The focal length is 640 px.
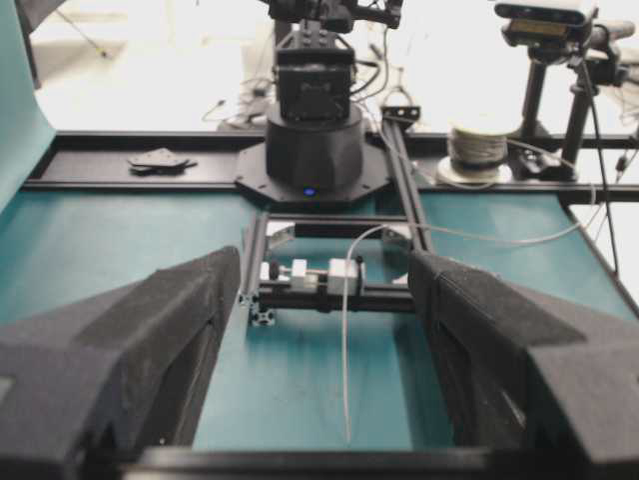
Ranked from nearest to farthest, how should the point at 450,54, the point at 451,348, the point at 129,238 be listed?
the point at 451,348, the point at 129,238, the point at 450,54

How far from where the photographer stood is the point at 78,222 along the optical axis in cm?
73.4

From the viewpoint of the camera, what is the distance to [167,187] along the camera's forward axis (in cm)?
80.1

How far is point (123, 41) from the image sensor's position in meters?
3.987

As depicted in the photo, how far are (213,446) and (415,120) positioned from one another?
1.973ft

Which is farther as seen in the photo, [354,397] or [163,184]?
[163,184]

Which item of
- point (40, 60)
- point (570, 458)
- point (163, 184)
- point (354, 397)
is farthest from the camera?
point (40, 60)

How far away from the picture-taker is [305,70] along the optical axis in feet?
2.353

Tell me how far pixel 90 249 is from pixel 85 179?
169 millimetres

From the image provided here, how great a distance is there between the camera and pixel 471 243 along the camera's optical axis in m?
0.715

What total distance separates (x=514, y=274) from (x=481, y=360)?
579 millimetres

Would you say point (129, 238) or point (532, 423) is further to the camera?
point (129, 238)

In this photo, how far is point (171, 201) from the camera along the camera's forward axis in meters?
0.781

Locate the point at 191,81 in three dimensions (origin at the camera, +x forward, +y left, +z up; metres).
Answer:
(3.262, 0.606, 0.789)

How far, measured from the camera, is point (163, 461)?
0.287 ft

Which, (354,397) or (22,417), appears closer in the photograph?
(22,417)

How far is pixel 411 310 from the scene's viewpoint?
22.98 inches

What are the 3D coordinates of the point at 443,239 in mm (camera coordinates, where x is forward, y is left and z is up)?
(720, -152, -5)

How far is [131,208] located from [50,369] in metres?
0.696

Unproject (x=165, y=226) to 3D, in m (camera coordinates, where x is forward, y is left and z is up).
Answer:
(0.731, 0.166, 0.010)

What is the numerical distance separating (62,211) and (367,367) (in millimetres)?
429

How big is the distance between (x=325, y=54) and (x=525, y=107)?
1.115 ft

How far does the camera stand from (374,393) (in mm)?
516
